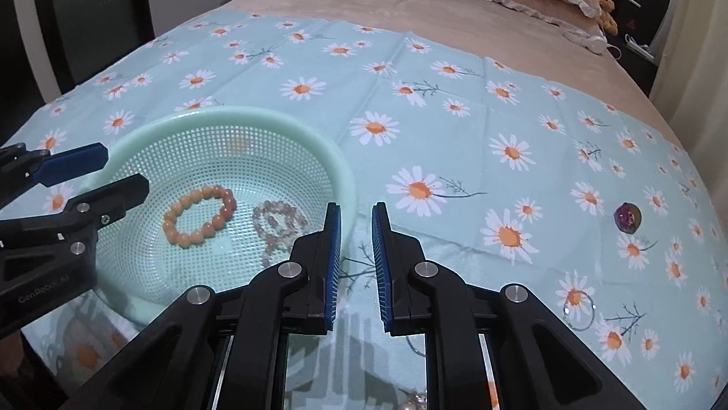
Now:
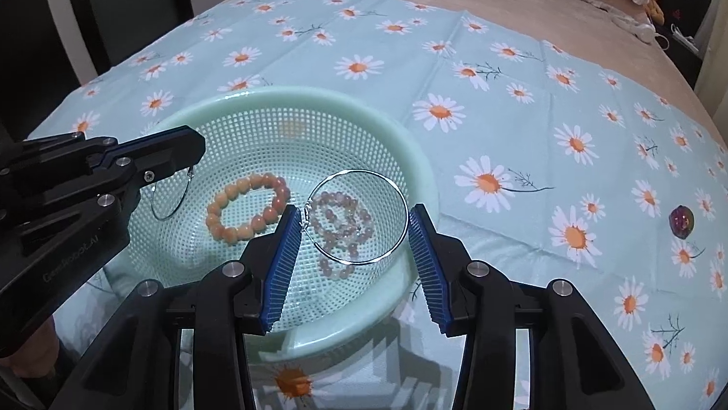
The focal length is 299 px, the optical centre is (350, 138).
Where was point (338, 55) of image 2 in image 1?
[285, 77]
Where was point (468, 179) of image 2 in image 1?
[400, 187]
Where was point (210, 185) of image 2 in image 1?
[166, 195]
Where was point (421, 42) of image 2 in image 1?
[364, 63]
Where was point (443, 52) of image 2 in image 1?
[383, 72]
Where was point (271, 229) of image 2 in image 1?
[219, 235]
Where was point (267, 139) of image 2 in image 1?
[217, 154]
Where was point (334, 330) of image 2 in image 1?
hidden
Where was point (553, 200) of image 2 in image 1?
[486, 203]
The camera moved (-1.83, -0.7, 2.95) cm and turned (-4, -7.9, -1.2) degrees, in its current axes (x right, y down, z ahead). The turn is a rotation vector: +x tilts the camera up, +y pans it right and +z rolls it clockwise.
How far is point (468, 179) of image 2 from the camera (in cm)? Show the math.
Match in image 1: (400, 187)
Lens distortion: too large to triangulate
Depth by eye ≈ 25.0 cm
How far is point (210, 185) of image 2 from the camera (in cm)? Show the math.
Match in image 1: (166, 195)
Lens distortion: too large to triangulate
Depth by eye ≈ 23.7 cm
